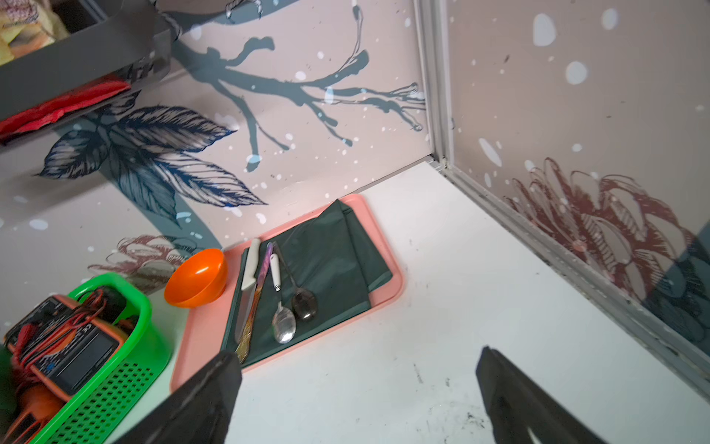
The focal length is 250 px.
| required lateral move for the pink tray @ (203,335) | left |
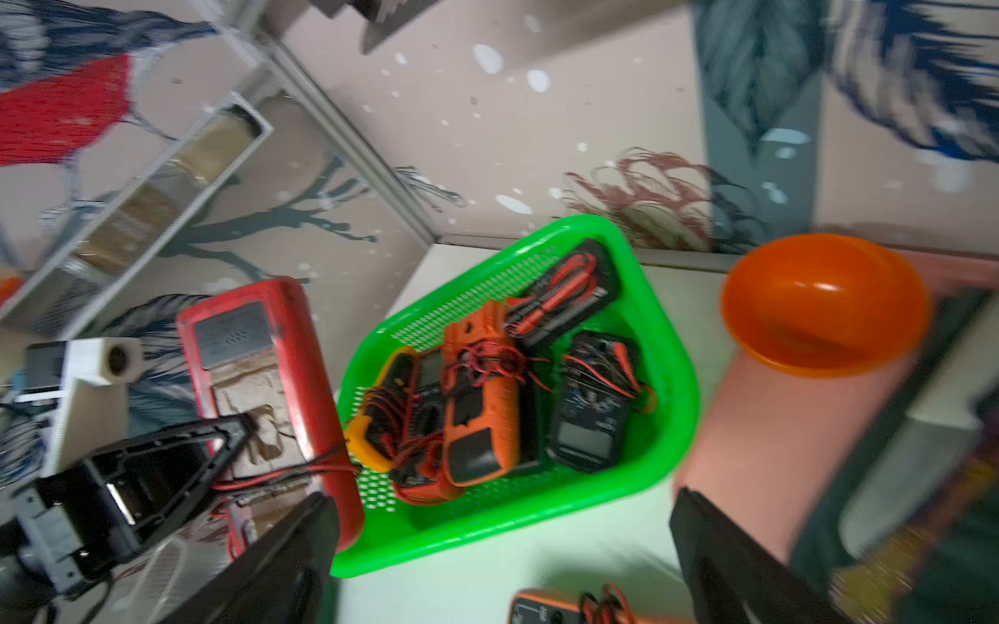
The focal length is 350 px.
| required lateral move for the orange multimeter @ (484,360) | left |
